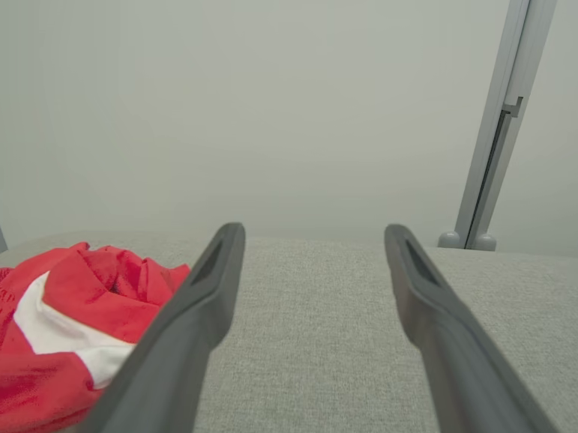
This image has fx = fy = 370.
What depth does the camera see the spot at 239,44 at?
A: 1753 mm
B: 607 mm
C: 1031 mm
B

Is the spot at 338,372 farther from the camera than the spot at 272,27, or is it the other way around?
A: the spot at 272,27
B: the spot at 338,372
A

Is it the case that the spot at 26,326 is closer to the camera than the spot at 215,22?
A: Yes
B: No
A

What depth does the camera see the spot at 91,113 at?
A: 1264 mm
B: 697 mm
B

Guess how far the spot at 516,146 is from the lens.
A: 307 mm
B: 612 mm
B

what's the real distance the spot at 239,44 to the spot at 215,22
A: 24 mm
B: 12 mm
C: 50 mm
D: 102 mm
C

